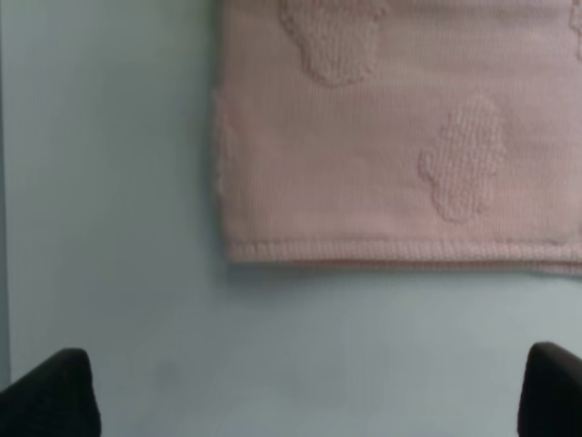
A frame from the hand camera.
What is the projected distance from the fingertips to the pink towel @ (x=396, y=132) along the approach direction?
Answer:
The pink towel lies ahead of the gripper tips, along the gripper axis, by 7.1 centimetres.
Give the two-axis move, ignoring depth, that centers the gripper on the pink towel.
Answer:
To point right at the pink towel, I need to shift 3.2 centimetres to the right and 3.2 centimetres up.
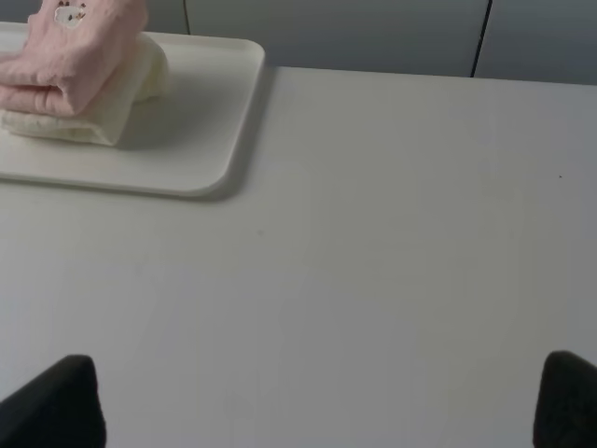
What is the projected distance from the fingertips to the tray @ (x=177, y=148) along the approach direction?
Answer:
The tray lies ahead of the gripper tips, along the gripper axis, by 42.1 centimetres.
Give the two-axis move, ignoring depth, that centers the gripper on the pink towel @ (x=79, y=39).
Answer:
To point right at the pink towel, I need to shift 16.9 centimetres to the left and 3.4 centimetres up.
